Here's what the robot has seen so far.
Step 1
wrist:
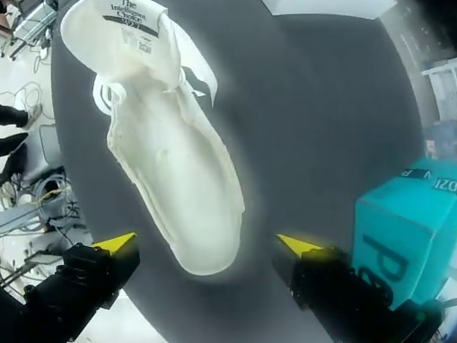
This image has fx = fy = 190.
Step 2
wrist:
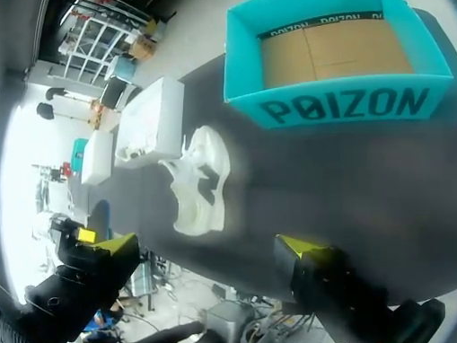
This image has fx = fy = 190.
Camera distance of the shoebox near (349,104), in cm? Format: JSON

{"result_cm": 25.2}

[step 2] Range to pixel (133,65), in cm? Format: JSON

{"result_cm": 297.6}

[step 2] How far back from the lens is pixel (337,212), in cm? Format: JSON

{"result_cm": 32.2}

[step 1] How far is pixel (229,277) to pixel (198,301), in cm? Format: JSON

{"result_cm": 7.2}

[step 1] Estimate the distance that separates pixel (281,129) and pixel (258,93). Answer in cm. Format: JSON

{"result_cm": 5.4}

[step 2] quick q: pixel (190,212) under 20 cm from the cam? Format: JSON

{"result": false}

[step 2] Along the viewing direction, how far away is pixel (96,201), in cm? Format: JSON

{"result_cm": 124.3}

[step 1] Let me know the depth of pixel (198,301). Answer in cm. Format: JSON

{"result_cm": 24.8}

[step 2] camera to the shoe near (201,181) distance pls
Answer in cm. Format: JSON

{"result_cm": 44.4}

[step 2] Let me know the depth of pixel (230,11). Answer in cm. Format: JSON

{"result_cm": 34.4}

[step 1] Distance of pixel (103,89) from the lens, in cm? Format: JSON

{"result_cm": 11.5}

